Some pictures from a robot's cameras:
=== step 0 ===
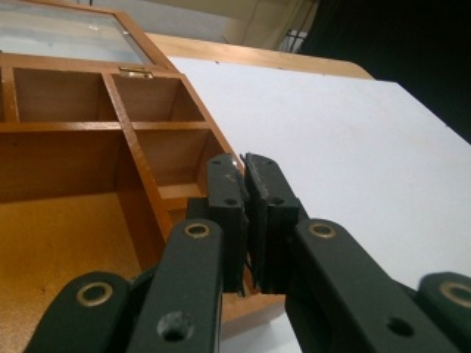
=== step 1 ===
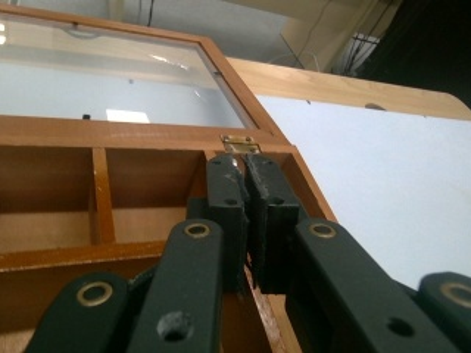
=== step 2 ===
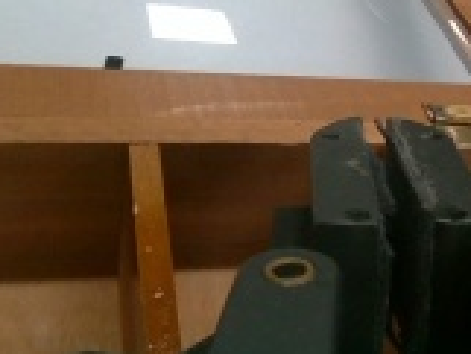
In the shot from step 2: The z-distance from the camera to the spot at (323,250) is 8 cm.
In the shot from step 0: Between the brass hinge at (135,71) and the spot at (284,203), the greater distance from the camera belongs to the brass hinge at (135,71).
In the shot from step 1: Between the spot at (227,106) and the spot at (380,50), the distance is 144 cm.
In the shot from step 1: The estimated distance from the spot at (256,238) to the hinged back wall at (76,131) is 13 cm.
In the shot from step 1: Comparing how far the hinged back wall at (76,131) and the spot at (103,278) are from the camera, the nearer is the spot at (103,278).
